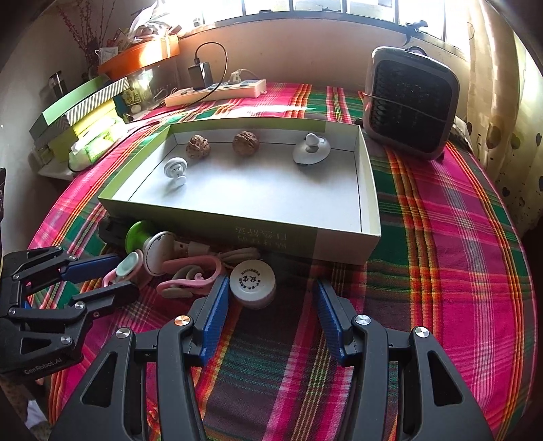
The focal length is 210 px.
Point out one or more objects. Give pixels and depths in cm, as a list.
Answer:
- pink hook clip [190,278]: 12.5 cm
- pale green cap [127,268]: 12.0 cm
- small heater [411,102]: 16.1 cm
- shallow green-sided box [370,190]: 13.5 cm
- power strip [220,92]: 37.4 cm
- white hook [175,169]: 19.3 cm

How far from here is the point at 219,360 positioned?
10.3cm

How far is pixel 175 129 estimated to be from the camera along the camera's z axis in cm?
24.0

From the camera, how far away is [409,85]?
5.85 inches

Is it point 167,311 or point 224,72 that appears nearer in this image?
point 167,311

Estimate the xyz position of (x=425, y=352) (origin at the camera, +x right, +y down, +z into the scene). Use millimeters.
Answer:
(56, 46, 50)

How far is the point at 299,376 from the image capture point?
0.095m

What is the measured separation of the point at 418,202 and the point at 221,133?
23.4 cm

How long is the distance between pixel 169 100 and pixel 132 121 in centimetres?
11.3

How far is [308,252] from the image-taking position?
135 millimetres

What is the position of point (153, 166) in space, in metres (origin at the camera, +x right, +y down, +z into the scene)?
(-0.147, -0.077, 0.226)

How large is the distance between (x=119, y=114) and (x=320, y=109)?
2.046ft

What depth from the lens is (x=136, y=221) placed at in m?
0.158

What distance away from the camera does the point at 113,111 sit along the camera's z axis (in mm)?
375

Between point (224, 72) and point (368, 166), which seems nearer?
point (368, 166)

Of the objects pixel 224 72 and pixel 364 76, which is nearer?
pixel 364 76

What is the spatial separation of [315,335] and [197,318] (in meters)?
0.070

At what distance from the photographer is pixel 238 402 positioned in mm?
86
